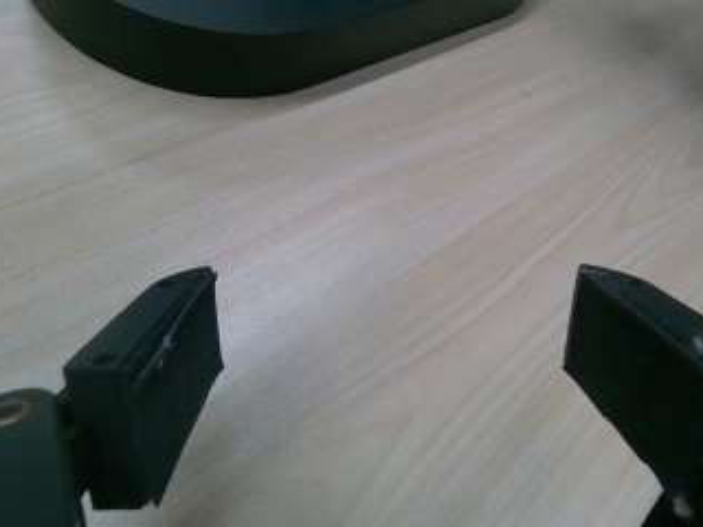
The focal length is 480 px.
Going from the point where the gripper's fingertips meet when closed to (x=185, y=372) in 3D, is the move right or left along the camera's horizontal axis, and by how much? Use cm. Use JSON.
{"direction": "left", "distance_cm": 3.7}

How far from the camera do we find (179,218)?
6.12 inches

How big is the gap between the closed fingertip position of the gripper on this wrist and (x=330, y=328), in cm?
4.3

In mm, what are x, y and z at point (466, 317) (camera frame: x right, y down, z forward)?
(41, 19, 169)

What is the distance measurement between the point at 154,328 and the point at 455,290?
0.396 feet

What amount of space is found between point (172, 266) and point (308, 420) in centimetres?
6.3

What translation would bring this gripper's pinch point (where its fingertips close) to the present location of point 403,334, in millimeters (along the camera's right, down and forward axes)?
(8, 16, 45)

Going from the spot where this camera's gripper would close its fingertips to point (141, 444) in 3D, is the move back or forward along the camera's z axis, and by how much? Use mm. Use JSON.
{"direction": "back", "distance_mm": 48}

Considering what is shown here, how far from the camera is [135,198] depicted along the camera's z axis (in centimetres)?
15.4

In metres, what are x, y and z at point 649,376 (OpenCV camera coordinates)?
(0.047, 0.018, 0.075)

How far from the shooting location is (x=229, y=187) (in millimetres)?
167

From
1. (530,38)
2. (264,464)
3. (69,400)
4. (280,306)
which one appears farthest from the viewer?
(530,38)

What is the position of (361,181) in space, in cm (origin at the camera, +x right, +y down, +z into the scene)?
(0.4, -3.2, 18.5)

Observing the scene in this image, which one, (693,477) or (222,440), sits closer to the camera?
(693,477)

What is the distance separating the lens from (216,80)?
17.6cm

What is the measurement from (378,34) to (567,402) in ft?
0.538

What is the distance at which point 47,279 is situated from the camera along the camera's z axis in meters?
0.134

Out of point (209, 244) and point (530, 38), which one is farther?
point (530, 38)

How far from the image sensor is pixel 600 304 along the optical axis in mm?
85

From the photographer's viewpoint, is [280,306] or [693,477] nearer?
[693,477]

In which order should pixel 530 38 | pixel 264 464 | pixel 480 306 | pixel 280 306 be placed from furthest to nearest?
pixel 530 38
pixel 480 306
pixel 280 306
pixel 264 464

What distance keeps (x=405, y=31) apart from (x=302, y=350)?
155 mm

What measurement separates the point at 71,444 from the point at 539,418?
0.141 m

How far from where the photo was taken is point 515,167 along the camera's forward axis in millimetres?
214

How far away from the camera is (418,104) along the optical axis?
216 millimetres

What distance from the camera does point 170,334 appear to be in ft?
0.244

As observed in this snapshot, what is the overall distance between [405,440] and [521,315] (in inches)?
2.63
